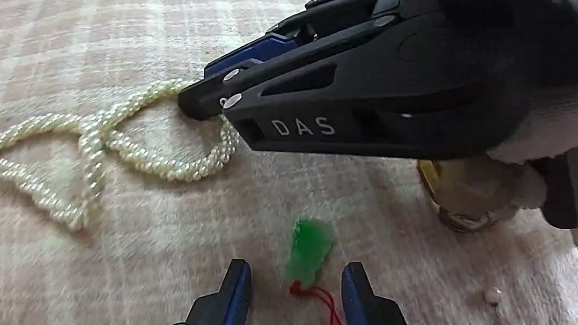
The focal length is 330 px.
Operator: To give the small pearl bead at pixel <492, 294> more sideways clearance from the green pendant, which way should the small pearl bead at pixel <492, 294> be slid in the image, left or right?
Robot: Right
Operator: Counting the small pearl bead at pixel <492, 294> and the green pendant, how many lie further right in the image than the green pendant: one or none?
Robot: One
